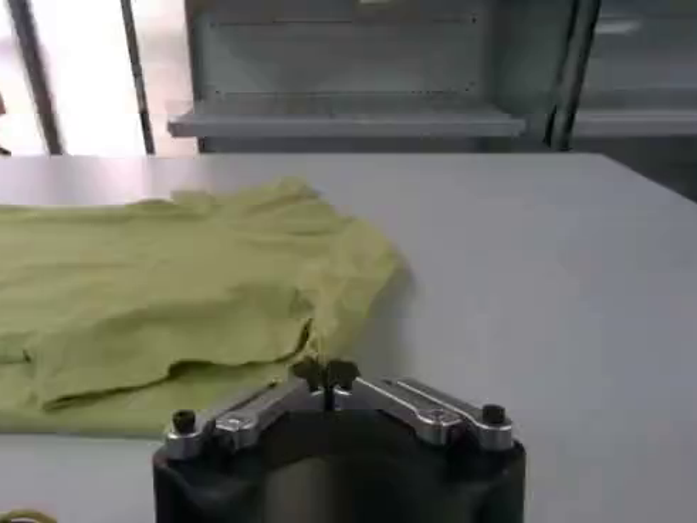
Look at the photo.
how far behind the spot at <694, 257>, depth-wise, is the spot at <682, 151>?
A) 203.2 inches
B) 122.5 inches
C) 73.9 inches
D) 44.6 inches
D)
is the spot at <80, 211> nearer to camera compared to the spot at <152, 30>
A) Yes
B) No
A)
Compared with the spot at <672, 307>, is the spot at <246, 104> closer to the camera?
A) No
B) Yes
A)
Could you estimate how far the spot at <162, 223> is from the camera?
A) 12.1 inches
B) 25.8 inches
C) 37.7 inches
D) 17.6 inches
D)
